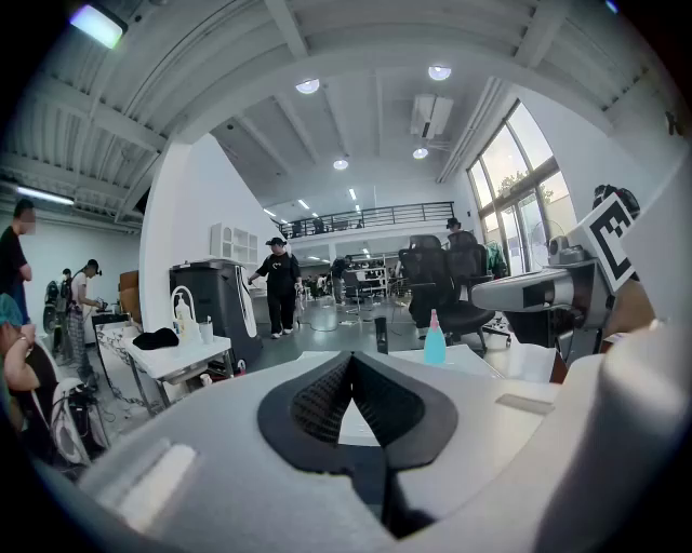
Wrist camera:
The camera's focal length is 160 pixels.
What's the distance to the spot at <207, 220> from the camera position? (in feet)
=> 6.6 ft
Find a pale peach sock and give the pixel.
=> can't see any pale peach sock
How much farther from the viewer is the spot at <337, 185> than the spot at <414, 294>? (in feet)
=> 16.4 ft
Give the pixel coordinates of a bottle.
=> <435, 341>
